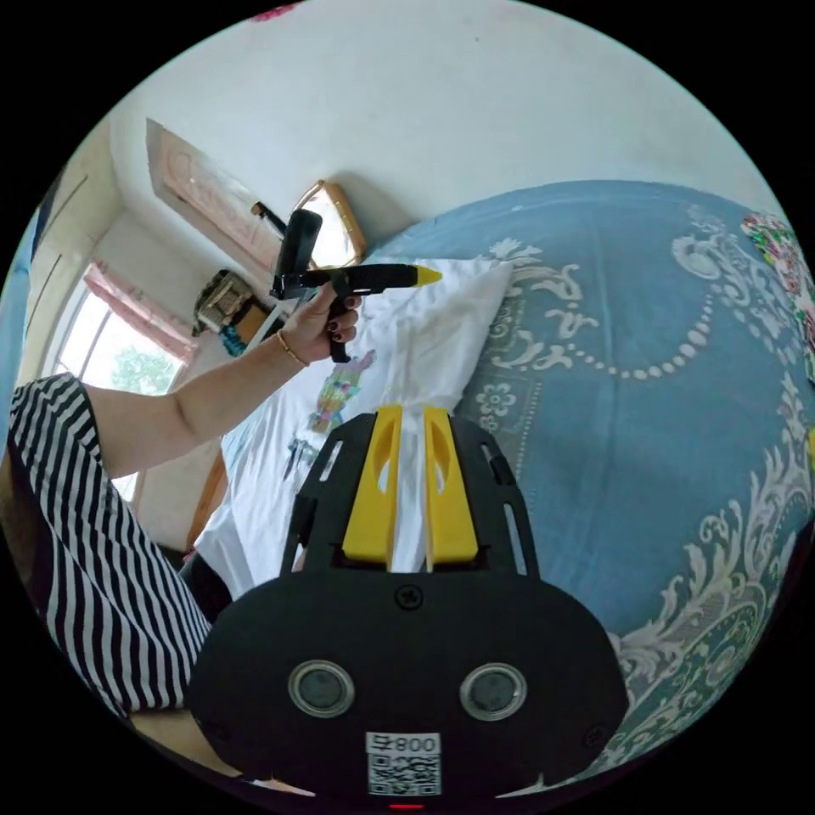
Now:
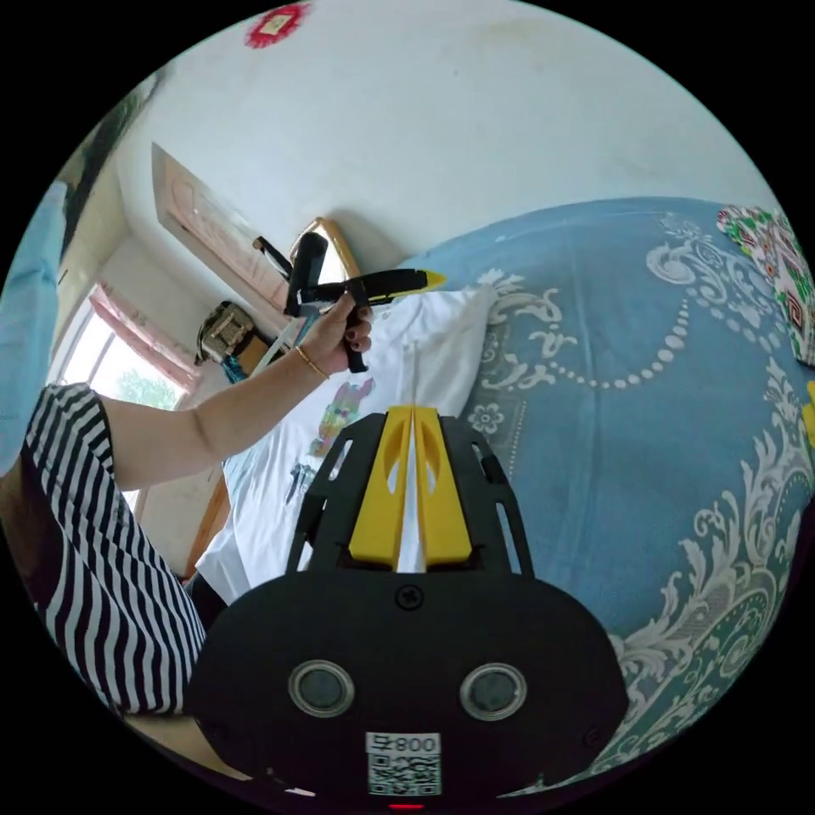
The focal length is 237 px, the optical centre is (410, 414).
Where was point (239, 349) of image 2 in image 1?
[238, 318]
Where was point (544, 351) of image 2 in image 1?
[562, 330]
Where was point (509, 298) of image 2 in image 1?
[525, 271]
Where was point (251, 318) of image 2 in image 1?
[250, 287]
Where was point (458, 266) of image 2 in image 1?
[469, 234]
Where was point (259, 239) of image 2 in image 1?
[257, 205]
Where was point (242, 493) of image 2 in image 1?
[239, 468]
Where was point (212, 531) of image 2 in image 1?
[211, 505]
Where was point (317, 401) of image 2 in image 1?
[312, 376]
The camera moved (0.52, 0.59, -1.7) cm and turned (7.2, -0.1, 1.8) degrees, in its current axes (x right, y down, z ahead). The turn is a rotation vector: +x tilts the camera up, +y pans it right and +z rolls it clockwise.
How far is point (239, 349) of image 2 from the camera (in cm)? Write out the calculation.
Match in image 1: (238, 318)
Lens distortion: too large to triangulate
Depth ~ 196.2 cm
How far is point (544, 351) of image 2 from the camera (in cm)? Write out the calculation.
Match in image 1: (562, 330)
Lens distortion: too large to triangulate
Depth ~ 23.3 cm
